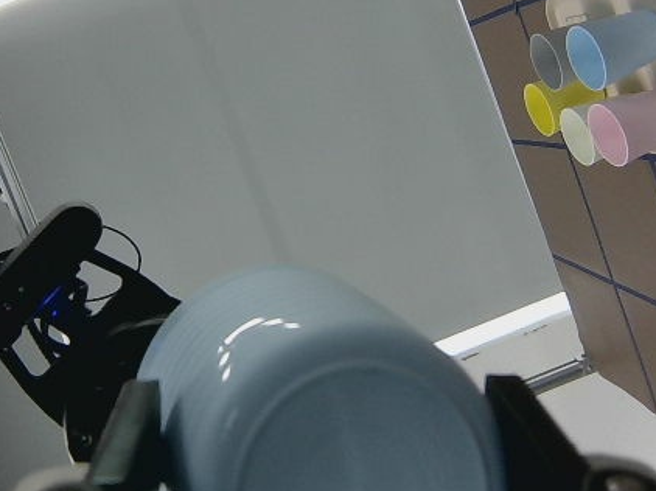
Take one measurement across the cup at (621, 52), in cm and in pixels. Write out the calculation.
True size ~ 6.6 cm
Edge pixels: (611, 17), (628, 75)
Size in the image = sqrt((628 - 611)**2 + (75 - 17)**2) = 60 px
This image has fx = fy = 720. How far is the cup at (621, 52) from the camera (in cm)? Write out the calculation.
Distance from the camera = focal length * true size / size in the image = 720 * 6.6 / 60 = 79.2 cm
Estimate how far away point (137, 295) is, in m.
0.324
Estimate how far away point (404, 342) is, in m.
0.122
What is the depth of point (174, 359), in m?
0.150
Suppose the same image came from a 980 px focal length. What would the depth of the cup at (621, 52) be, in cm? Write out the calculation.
Distance from the camera = focal length * true size / size in the image = 980 * 6.6 / 60 = 107.8 cm
